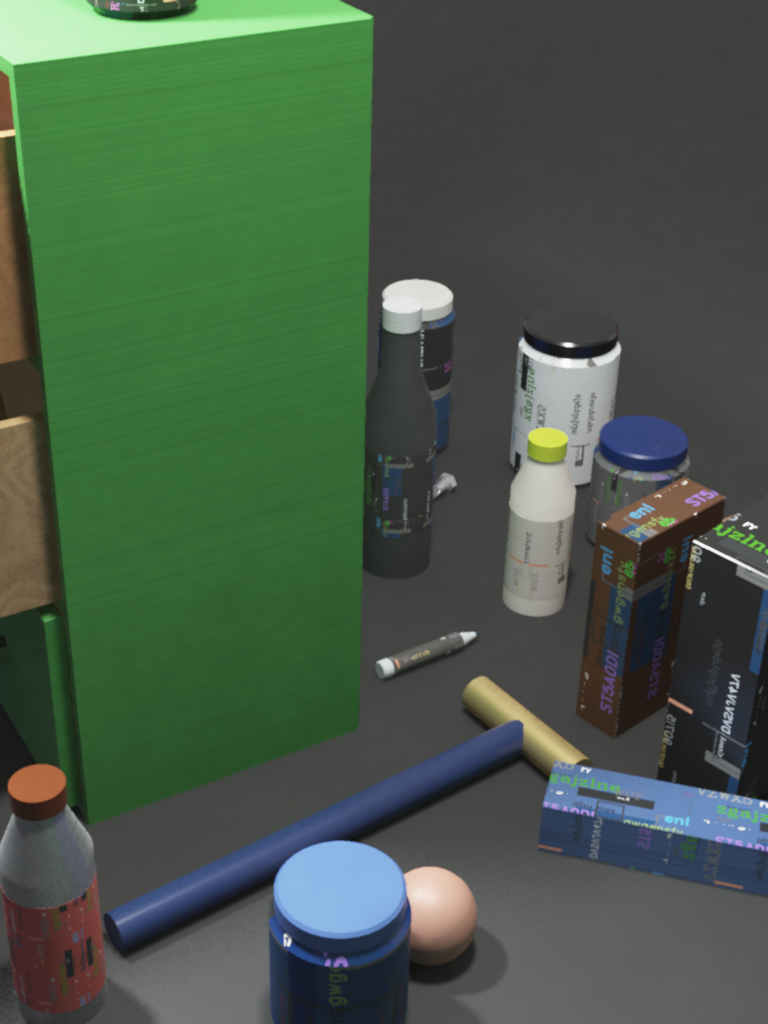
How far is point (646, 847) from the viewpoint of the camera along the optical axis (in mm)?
1001

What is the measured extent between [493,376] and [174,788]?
682 mm

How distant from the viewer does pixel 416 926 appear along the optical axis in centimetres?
91.1

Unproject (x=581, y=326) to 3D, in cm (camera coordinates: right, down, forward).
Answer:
(17.2, -16.2, 137.4)

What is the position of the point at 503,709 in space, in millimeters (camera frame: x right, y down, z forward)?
(84, 139, 1110)

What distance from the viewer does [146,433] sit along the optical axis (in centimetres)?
91.4

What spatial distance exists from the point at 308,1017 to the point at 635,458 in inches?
22.60

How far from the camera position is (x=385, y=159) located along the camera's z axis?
7.067 ft

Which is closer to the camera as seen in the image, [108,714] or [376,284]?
[108,714]

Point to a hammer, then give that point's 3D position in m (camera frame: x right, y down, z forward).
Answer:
(350,814), at (-0.022, 0.195, 1.018)

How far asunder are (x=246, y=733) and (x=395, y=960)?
25.6 centimetres

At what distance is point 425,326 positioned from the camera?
138.7 centimetres

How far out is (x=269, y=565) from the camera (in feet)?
3.316

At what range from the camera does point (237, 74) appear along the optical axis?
83.7 cm

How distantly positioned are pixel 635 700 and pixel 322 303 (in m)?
0.384

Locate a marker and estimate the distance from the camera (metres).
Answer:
[423,654], 1.184 metres

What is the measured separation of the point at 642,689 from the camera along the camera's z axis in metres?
1.122

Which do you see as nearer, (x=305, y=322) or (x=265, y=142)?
(x=265, y=142)

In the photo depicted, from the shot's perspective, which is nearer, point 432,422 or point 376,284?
point 432,422
